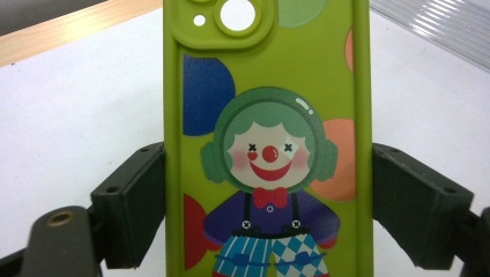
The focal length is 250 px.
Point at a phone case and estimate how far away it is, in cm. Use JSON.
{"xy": [267, 98], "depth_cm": 7.9}
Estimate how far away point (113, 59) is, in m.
0.243
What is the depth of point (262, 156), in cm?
8.0
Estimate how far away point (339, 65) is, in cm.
7.8
